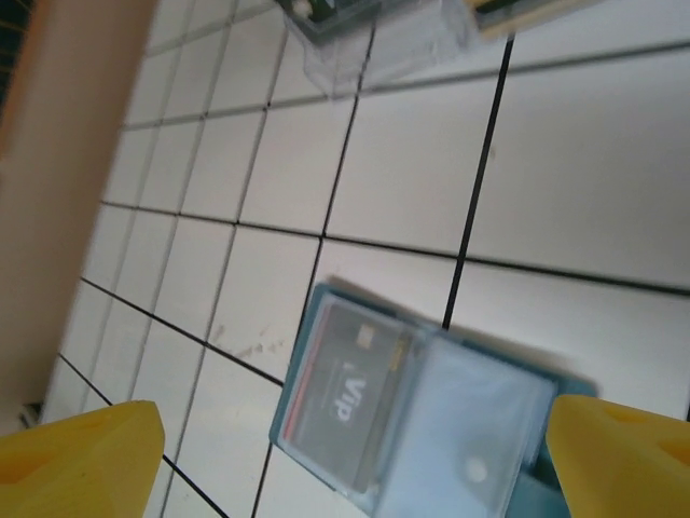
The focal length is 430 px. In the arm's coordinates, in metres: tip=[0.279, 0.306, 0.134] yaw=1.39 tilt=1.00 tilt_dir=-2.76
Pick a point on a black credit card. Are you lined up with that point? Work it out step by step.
Black credit card: at (345, 394)
Spot straight below the gripper: (522, 412)
Offset right in the image ≈ -0.091 m
Offset up in the image ≈ 0.011 m
Image right, in the arm's axes = (cos(yaw), sin(yaw)) = (cos(1.39), sin(1.39)) = (0.180, 0.984)
Image up, in the arm's axes = (-sin(yaw), cos(yaw)) = (-0.984, 0.180)
Move = offset right × image right + offset up × image up = -0.091 × (0.180, 0.984) + 0.011 × (-0.984, 0.180) = (-0.027, -0.088) m
Target = tip + move = (0.279, 0.306) + (-0.027, -0.088) = (0.252, 0.218) m
Distance to move = √((-0.027)² + (-0.088)²) = 0.092 m
Lined up (within 0.02 m)? 0.092 ≥ 0.02, so no
